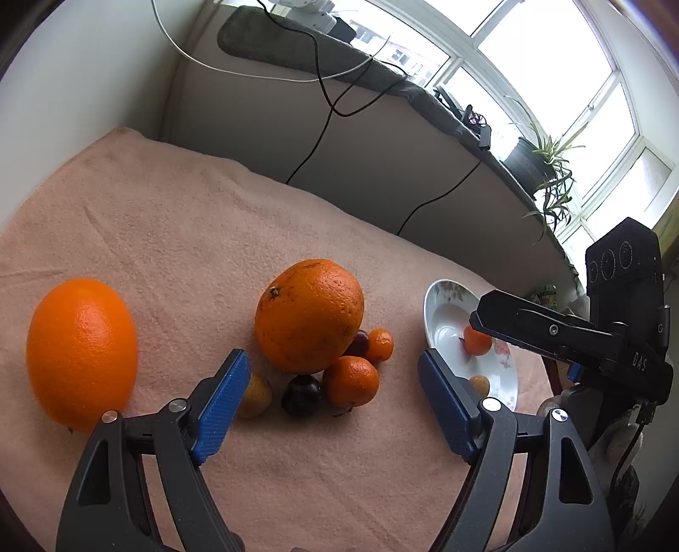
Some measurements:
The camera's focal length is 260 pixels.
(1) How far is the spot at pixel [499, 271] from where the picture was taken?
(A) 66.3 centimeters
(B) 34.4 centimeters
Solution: (A) 66.3 centimeters
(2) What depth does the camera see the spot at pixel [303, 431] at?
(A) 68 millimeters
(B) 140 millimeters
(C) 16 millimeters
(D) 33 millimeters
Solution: (B) 140 millimeters
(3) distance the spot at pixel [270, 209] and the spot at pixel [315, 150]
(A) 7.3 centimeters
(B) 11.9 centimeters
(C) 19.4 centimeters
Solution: (C) 19.4 centimeters
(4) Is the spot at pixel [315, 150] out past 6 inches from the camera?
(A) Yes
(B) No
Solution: (A) Yes
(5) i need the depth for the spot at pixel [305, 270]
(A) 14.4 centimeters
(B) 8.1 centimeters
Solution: (A) 14.4 centimeters
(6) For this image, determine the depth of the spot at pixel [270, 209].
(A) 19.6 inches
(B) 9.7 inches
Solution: (B) 9.7 inches
